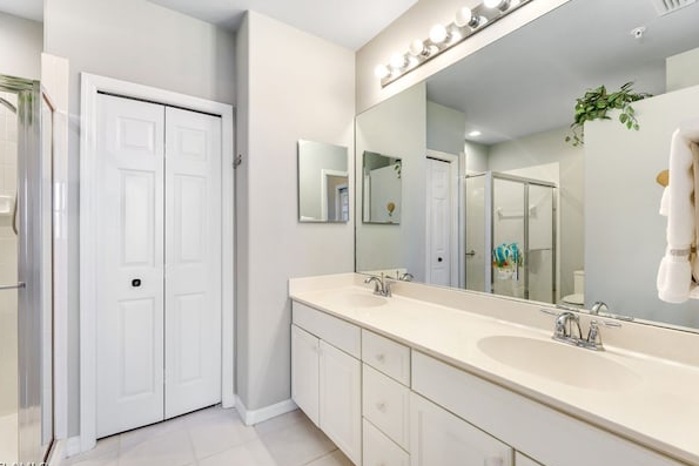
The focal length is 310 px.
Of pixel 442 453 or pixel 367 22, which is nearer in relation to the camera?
pixel 442 453

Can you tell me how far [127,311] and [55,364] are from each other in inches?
14.6

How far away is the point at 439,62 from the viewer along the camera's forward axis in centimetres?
176

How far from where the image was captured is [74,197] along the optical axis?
1604 mm

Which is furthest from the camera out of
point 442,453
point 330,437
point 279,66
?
point 279,66

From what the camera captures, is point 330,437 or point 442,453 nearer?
point 442,453

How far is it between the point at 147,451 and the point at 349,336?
4.21ft

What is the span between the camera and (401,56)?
1932 millimetres

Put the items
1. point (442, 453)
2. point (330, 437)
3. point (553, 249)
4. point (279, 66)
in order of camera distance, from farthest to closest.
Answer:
point (279, 66)
point (330, 437)
point (553, 249)
point (442, 453)

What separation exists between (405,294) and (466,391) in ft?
3.25

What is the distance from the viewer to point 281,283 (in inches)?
77.9

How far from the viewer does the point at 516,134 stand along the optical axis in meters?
1.40

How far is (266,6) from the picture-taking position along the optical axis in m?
1.85

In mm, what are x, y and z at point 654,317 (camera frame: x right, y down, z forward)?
(988, 274, 1021)

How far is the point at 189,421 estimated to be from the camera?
1.89 m

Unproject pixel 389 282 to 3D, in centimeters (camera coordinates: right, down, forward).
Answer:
(26, 33, 206)

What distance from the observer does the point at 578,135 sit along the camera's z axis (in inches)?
47.5

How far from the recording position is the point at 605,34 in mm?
1144

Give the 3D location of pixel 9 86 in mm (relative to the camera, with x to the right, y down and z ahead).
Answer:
(-1421, -614, 1253)

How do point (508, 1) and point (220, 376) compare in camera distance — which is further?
point (220, 376)

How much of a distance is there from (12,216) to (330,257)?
1.63 meters

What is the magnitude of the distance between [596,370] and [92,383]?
2.30m

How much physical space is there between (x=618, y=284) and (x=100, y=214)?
7.96ft
